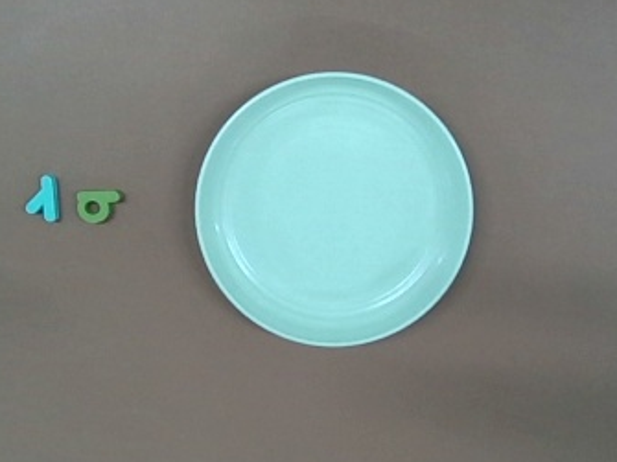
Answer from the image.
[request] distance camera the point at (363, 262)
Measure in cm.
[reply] Approximately 53.7 centimeters.
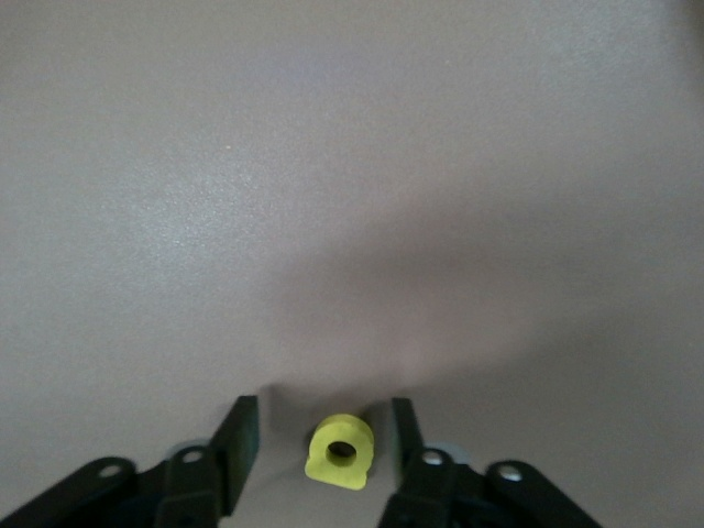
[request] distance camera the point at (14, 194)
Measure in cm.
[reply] Approximately 16.6 centimeters.
